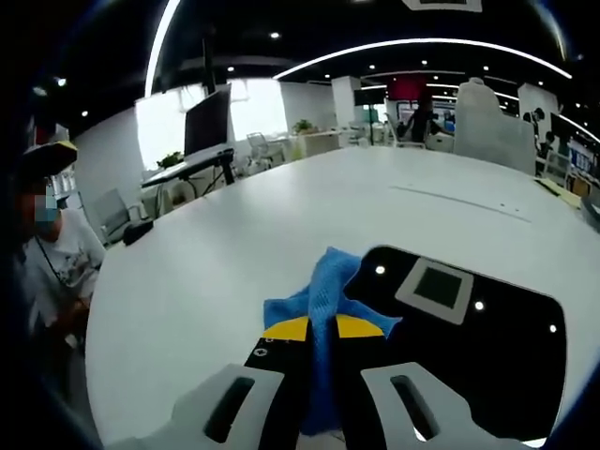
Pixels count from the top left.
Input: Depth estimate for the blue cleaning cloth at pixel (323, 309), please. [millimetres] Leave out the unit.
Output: 104
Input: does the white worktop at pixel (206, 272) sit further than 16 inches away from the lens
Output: no
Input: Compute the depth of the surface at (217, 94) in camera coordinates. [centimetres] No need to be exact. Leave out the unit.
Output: 54
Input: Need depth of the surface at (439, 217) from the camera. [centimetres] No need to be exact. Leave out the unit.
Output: 24
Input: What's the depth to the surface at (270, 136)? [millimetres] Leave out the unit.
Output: 4870
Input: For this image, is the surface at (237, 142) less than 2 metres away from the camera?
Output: no
